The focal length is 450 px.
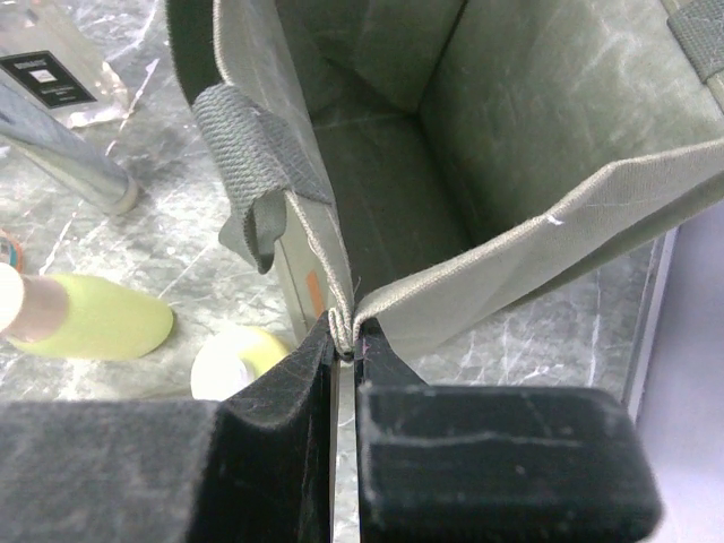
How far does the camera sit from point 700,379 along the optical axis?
406 millimetres

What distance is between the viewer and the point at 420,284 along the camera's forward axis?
12.9 cm

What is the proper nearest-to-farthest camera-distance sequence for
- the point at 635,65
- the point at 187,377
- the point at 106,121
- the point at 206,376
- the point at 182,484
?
the point at 182,484, the point at 635,65, the point at 206,376, the point at 187,377, the point at 106,121

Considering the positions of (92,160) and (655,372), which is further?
(655,372)

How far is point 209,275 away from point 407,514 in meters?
0.464

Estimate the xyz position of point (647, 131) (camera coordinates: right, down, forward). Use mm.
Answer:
(136, -67, 217)

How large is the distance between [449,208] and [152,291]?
31.4 cm

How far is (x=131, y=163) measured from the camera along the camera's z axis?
0.489 meters

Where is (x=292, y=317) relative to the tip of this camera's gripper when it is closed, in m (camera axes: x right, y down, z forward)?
(-0.076, 0.032, 0.299)

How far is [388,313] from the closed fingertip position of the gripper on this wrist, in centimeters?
1.7

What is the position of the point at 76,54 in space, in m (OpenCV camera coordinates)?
(-0.273, -0.198, 0.408)

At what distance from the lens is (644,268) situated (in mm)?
466

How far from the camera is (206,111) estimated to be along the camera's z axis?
13.4cm

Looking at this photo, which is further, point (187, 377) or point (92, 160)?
point (187, 377)

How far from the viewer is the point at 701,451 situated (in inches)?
14.81

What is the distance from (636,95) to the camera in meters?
0.219

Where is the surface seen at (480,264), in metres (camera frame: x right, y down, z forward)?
(0.033, -0.001, 0.134)

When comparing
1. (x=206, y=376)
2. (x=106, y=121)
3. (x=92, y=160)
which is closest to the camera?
(x=206, y=376)

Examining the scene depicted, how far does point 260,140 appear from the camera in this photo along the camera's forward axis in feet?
0.432

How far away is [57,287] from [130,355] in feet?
0.424

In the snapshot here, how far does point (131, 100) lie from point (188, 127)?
0.256ft

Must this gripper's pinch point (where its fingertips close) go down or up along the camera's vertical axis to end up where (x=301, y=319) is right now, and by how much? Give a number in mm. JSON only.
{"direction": "down", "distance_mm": 33}

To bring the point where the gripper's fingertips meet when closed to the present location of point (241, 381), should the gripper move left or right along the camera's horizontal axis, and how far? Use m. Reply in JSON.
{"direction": "left", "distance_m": 0.078}

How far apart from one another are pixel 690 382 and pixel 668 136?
31.3 cm

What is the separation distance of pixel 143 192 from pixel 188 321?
6.05 inches

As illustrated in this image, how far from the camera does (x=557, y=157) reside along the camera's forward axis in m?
0.279

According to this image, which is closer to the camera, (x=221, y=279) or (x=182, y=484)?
(x=182, y=484)
